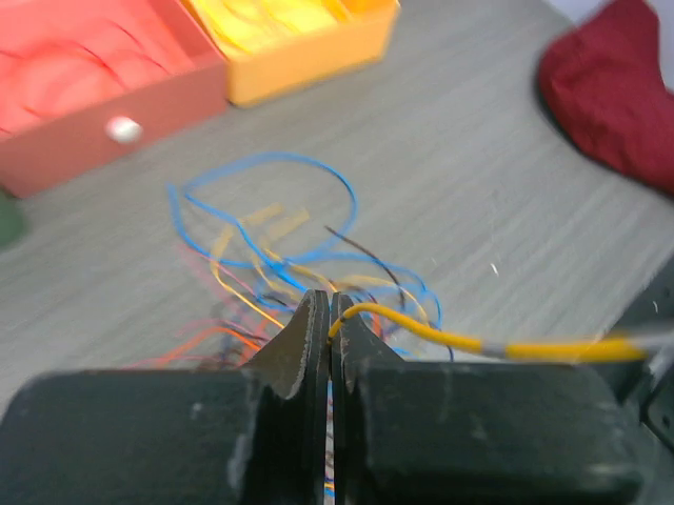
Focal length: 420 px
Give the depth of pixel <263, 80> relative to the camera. about 366 millimeters
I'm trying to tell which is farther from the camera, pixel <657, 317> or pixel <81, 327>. pixel <657, 317>
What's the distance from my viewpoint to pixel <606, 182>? about 412 millimeters
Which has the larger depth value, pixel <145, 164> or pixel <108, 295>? pixel <145, 164>
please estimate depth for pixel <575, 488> about 29 millimeters
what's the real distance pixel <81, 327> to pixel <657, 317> about 474 millimeters
